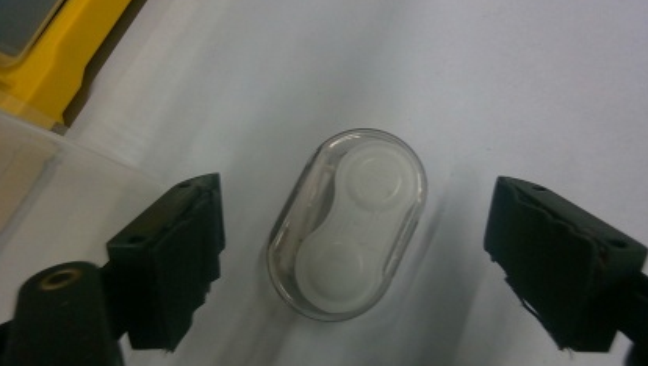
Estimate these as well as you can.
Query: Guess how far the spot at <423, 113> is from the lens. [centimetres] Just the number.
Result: 13.1
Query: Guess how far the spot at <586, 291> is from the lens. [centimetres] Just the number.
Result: 6.2
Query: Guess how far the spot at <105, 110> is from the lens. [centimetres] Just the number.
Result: 15.9
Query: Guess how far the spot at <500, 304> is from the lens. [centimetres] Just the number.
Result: 11.0
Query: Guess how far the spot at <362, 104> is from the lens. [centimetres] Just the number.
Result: 13.7
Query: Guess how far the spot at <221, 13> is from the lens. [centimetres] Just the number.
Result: 16.2
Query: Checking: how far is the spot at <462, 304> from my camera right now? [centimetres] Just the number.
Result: 11.2
